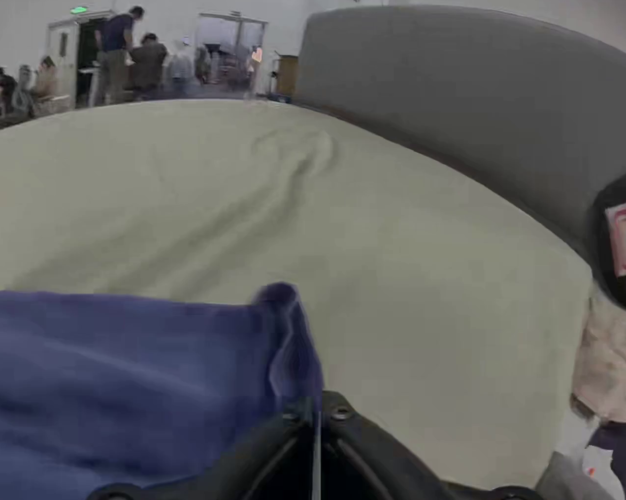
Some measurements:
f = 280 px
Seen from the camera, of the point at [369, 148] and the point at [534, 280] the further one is the point at [369, 148].
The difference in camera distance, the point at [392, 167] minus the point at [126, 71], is -223.5 centimetres.
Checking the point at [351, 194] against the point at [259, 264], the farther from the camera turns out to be the point at [351, 194].
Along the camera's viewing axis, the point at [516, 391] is 14.9 centimetres out.
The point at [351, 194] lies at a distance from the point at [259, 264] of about 19.7 centimetres.
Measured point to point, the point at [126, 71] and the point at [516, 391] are 455.6 centimetres apart.
